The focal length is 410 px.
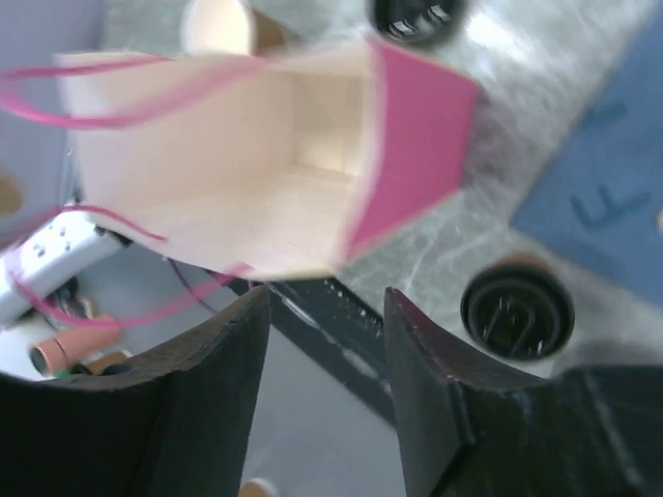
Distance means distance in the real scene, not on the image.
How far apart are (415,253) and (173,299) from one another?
1.431 ft

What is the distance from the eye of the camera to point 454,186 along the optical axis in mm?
406

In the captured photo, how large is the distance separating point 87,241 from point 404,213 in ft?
1.239

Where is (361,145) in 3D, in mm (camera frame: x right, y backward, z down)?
(24, -451, -112)

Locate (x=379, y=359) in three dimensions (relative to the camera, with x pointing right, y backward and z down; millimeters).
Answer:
(52, -525, 146)

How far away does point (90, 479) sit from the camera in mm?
50

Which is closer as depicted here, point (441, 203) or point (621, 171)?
point (621, 171)

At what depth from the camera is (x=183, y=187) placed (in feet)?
1.120

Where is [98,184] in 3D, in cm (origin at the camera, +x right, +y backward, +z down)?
(-17.4, -29.2, -4.5)

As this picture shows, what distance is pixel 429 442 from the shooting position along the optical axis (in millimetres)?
72

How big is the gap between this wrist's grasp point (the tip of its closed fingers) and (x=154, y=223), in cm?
20.1

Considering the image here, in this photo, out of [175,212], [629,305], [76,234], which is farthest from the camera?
[76,234]

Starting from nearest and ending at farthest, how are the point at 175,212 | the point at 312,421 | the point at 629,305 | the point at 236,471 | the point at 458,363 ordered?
the point at 458,363 → the point at 236,471 → the point at 175,212 → the point at 629,305 → the point at 312,421

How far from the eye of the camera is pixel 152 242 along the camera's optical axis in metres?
0.277

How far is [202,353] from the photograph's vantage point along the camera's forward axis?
8.5 centimetres

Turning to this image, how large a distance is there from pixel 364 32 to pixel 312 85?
7.7cm

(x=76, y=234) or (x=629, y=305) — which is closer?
(x=629, y=305)

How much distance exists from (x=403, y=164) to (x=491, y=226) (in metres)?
0.204

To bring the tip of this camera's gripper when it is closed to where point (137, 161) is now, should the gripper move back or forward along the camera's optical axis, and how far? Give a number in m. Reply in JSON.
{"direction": "forward", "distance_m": 0.152}

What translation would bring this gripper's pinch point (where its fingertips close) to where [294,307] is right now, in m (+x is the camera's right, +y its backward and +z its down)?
(-0.057, -0.417, 0.066)

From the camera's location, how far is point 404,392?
0.098 metres

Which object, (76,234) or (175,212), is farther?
(76,234)

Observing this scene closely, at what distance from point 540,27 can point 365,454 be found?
555mm

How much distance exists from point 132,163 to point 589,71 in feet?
1.259

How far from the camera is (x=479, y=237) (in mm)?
428

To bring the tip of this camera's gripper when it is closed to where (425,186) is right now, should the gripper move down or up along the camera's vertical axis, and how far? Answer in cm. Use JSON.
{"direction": "up", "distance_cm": 6.4}

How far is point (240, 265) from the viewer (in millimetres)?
236
